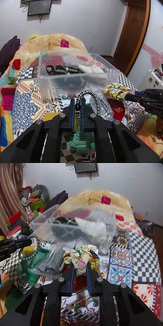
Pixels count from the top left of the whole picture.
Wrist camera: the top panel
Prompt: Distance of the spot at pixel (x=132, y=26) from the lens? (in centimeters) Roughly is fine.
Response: 128 centimeters

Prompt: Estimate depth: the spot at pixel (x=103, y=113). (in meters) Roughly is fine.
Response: 0.15 meters

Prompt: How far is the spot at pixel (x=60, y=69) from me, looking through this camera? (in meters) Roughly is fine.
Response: 0.23 meters

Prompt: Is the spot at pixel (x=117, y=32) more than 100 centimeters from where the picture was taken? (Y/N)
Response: Y

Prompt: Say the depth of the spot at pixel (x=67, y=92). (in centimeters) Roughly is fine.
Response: 20 centimeters

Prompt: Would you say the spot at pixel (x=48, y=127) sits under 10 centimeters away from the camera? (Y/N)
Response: Y

